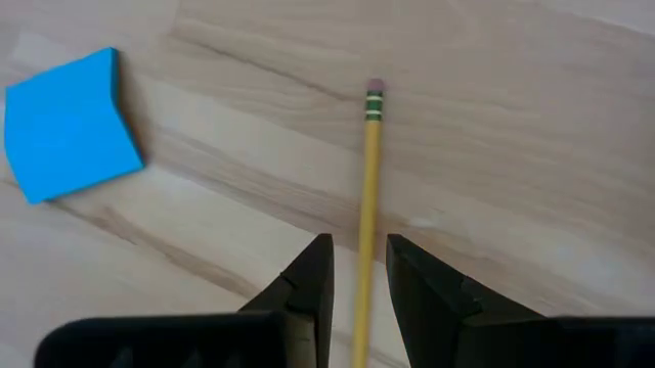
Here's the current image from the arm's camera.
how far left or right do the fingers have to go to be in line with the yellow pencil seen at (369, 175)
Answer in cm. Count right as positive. 0.8
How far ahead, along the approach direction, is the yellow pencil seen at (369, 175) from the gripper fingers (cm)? 5.3
